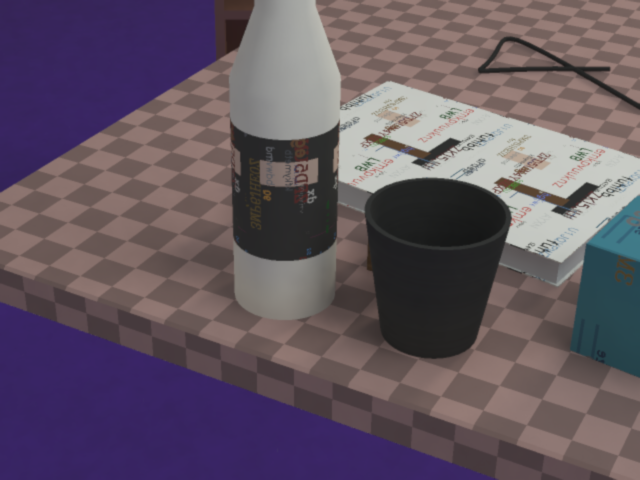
Comparing pixel x=443, y=32 with pixel x=327, y=274, the nearer to the camera is pixel x=327, y=274.
The cup at x=432, y=279 has a depth from the camera of 61.0 cm.
The camera depth at pixel x=78, y=39 is 351.3 cm.
Pixel x=532, y=10 lies at roughly 112.9 cm from the camera.
The distance from the camera to pixel x=229, y=221 is 77.2 cm.
